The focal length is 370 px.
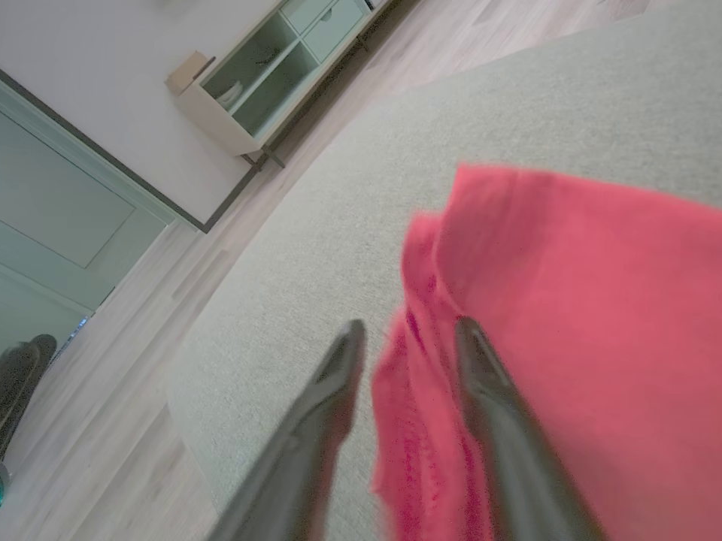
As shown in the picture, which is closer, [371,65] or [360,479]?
[360,479]

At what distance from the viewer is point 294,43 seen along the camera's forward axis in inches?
73.77

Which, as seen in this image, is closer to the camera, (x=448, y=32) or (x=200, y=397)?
(x=200, y=397)

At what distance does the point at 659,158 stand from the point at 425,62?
1654mm

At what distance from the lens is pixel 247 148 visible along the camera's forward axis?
208.1 cm

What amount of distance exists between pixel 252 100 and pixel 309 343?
209.8 cm

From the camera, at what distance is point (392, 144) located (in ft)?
1.22

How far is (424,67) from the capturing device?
156.8cm

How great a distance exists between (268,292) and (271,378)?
0.340ft

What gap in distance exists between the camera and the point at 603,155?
179 millimetres

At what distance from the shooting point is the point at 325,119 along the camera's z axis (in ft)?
6.66

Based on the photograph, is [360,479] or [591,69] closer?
[360,479]

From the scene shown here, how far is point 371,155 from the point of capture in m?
0.39

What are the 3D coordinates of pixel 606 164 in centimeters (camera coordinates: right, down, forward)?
(12.2, -5.3, 17.4)

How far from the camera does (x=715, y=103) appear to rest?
0.15 meters

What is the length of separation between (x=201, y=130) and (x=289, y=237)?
6.394ft

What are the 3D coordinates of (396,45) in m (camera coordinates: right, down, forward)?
(0.192, -1.182, 2.017)
